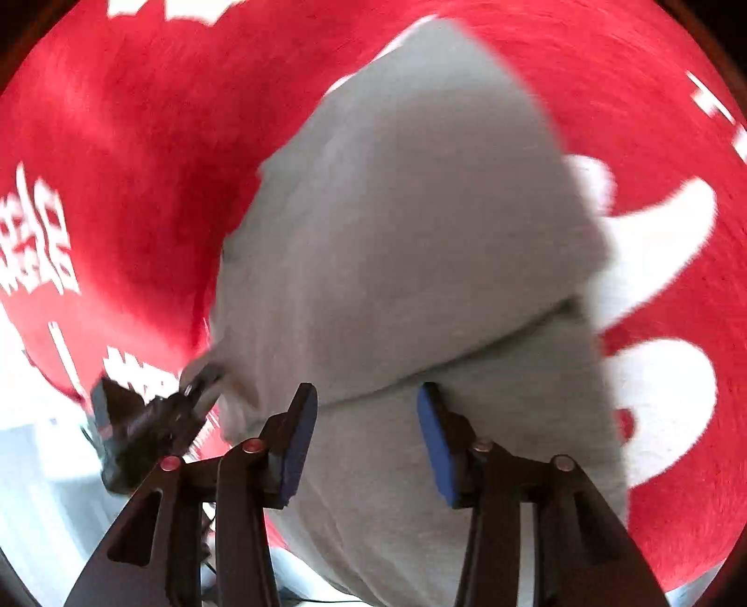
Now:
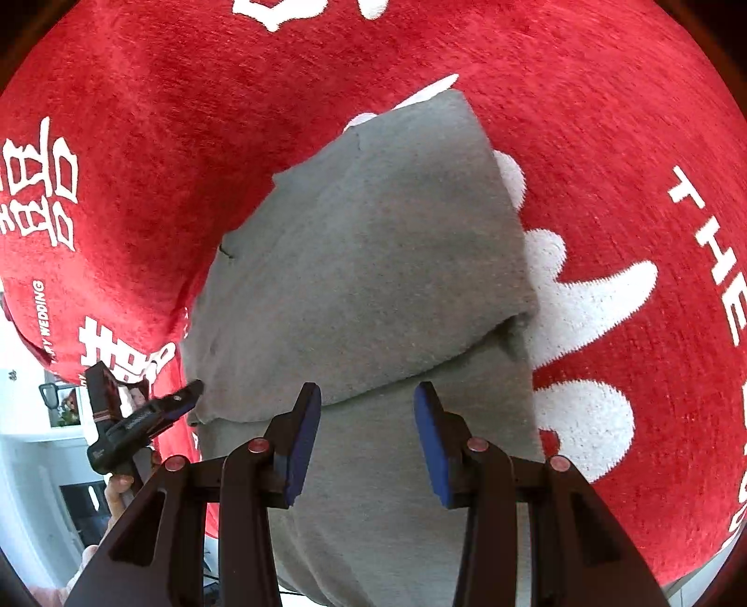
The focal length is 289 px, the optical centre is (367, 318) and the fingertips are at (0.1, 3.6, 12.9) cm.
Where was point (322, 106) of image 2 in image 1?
[291, 84]
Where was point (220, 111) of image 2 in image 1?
[186, 113]
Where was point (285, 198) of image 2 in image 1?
[275, 188]
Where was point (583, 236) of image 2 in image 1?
[622, 157]
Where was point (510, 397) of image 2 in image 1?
[580, 377]
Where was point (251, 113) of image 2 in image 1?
[218, 107]
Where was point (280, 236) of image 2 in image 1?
[280, 228]
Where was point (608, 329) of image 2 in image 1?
[677, 269]
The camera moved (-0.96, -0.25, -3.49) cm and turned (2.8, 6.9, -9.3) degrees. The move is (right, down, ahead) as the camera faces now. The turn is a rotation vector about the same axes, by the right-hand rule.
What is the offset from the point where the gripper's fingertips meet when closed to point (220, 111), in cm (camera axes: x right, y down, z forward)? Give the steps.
Same point in image 1: (186, 113)
Lens distortion: too large to triangulate
Depth ≈ 18.4 cm
Right of the camera ≈ -13.2 cm
Down from the camera ≈ -18.6 cm
Offset = (right, down, depth) − fingertips = (-13.2, -18.6, 18.4) − (0.1, 3.6, 12.9) = (-13.3, -22.2, 5.5) cm
Between the fingers? no
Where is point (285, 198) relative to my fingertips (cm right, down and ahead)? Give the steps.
Same point in image 1: (275, 188)
Lens distortion: large, but it mostly cancels out here
With the camera's turn undone = (275, 188) rotated by (-2.8, -6.9, 9.3) degrees = (260, 183)
Parallax in x = 260 − 285 = -25 px
Pixels from centre = 260 − 367 = -107 px
Depth = (focal length × move right − pixels from centre × move ahead) / parallax = (289 × (-0.96) − (-107) × (-3.49)) / (-25) = (-277.44 − 373.43) / (-25) = -650.87 / (-25) = 26.0 cm
Right of the camera ≈ -8.0 cm
Down from the camera ≈ -11.9 cm
Offset = (right, down, depth) − fingertips = (-8.0, -11.9, 26.0) − (0.1, 3.6, 12.9) = (-8.1, -15.5, 13.1) cm
Between the fingers? no
